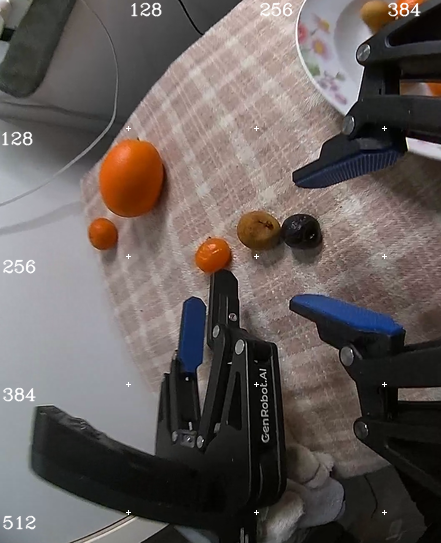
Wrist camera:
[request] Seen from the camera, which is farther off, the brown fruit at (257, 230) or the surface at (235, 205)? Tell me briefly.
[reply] The farther one is the surface at (235, 205).
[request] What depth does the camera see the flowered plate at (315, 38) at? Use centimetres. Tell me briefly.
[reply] It's 10.9 cm away.
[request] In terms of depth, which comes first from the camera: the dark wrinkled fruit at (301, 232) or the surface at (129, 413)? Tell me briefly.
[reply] Closer: the dark wrinkled fruit at (301, 232)
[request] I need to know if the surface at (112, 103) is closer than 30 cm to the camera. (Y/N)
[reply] N
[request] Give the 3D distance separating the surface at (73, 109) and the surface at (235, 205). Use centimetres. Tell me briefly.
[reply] Straight line: 39.9 cm.
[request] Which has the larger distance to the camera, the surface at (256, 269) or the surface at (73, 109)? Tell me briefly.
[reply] The surface at (73, 109), it's more distant.
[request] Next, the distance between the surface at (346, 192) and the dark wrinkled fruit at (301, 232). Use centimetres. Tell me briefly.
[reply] My estimate is 4.0 cm.
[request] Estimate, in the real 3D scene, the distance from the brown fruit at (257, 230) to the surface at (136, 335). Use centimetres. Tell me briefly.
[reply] I'd say 21.1 cm.
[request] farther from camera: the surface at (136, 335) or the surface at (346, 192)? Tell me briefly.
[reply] It would be the surface at (136, 335).
